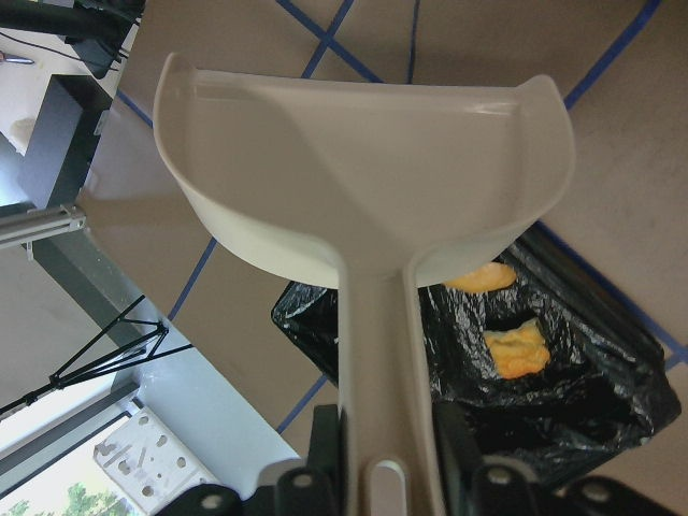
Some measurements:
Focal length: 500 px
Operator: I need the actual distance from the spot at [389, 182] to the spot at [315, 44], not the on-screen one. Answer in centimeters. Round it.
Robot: 35
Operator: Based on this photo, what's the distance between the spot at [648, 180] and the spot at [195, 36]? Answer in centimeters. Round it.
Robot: 49
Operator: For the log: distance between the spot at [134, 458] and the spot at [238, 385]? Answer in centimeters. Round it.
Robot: 199
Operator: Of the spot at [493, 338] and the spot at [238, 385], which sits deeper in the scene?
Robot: spot at [238, 385]
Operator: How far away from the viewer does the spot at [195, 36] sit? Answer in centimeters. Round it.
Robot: 56
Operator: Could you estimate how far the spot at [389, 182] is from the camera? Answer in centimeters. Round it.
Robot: 22
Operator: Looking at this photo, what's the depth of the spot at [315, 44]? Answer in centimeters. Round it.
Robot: 51
